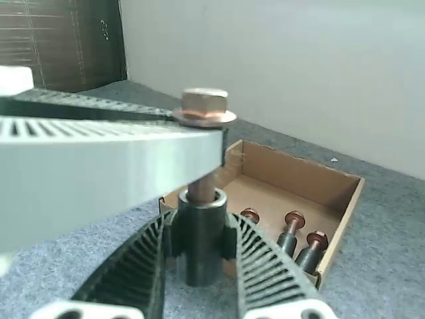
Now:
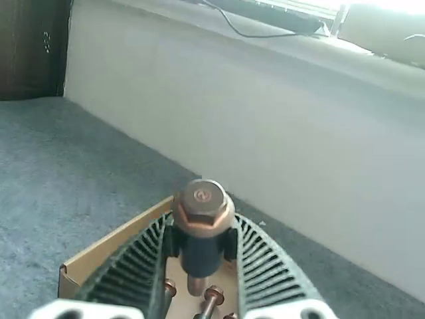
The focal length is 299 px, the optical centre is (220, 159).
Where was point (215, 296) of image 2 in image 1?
[296, 219]
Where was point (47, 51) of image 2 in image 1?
[107, 38]
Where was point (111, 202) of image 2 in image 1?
hidden
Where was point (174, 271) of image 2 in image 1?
[254, 204]
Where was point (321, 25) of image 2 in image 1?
out of view
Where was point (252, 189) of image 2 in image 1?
[319, 129]
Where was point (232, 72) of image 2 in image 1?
[281, 11]
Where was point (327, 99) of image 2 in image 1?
[389, 13]
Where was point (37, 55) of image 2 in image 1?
[99, 44]
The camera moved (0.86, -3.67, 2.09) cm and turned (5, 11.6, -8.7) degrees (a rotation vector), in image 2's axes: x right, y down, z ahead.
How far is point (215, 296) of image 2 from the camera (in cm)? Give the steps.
Match in image 1: (296, 219)
Lens distortion: small
Without the rotation = (296, 219) rotated by (-5, -11.6, 8.7) degrees = (223, 251)
Shift in y = 251 − 296 = -45 px
Pixels from centre = 251 − 159 = 92 px
Depth = (focal length × move down − pixels from centre × move ahead) / shift = (299 × (-3.67) − 92 × 2.09) / (-45) = (-1097.33 − 192.28) / (-45) = -1289.61 / (-45) = 28.7 cm
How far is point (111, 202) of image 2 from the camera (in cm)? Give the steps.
Match in image 1: hidden, so can't triangulate
Estimated depth ≈ 40.6 cm
